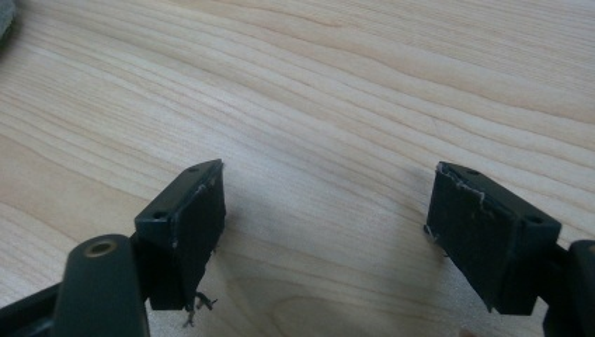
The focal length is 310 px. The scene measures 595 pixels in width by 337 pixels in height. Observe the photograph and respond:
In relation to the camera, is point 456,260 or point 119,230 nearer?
point 456,260

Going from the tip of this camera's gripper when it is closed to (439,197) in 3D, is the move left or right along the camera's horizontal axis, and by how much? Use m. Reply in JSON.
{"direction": "right", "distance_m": 0.031}

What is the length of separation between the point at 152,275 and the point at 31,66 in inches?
5.37

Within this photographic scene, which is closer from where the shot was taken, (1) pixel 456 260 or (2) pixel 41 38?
(1) pixel 456 260

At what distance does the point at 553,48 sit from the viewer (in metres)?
0.143

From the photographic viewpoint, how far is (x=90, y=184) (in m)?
0.109

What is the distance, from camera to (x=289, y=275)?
95 millimetres

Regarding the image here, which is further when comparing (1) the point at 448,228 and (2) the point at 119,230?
(2) the point at 119,230

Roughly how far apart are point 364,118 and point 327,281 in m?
0.065

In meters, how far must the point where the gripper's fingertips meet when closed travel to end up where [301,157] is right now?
0.015

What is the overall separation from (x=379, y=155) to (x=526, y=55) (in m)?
0.093

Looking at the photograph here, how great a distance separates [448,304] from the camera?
0.300 ft

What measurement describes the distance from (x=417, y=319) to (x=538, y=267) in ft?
0.131

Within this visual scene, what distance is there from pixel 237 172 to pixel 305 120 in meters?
0.034

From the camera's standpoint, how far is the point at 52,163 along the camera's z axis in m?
0.114

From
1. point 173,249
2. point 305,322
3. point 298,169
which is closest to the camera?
point 173,249

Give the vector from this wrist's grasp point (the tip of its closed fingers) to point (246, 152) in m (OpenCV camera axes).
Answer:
(-0.028, -0.015, 0.003)

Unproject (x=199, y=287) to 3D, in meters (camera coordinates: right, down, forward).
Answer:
(-0.029, 0.036, 0.093)

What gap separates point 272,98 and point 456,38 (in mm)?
95

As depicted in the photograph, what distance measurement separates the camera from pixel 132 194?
10.8 cm

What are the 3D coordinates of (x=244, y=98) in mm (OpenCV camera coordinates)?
(-22, -30, 128)

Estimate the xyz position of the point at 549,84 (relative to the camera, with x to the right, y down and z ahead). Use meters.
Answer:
(0.111, -0.037, 0.132)

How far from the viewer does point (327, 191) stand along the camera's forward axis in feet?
0.356

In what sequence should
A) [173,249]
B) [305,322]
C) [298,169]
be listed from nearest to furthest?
[173,249] < [305,322] < [298,169]

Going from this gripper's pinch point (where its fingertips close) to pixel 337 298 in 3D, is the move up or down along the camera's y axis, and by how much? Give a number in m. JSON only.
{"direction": "down", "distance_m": 0.031}

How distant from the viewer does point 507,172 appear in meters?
0.112

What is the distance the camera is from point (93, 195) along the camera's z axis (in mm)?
107
